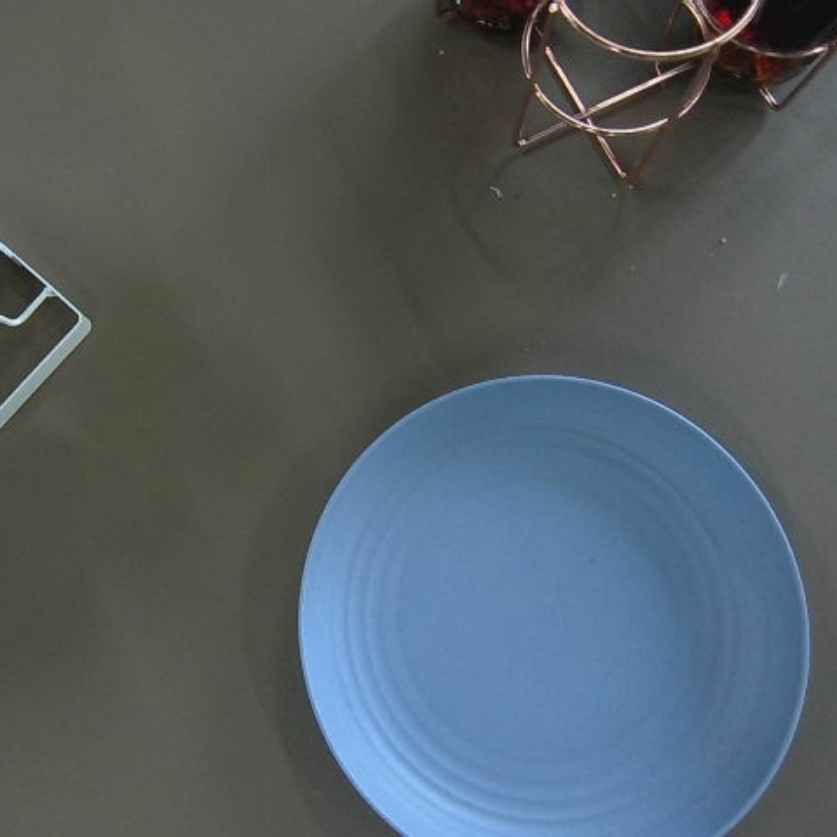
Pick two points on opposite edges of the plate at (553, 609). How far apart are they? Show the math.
Physical span ~ 22.8 cm
Edge pixels: (300, 606), (804, 606)
Span in the image = 804 - 300 = 504 px
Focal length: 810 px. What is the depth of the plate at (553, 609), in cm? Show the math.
Distance = focal length * physical span / span in the image = 810 * 22.8 / 504 = 36.6 cm
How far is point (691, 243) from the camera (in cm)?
41.6
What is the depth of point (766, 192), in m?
0.418
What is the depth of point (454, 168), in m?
0.431
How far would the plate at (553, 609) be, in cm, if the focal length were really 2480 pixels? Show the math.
Distance = focal length * physical span / span in the image = 2480 * 22.8 / 504 = 112.2 cm
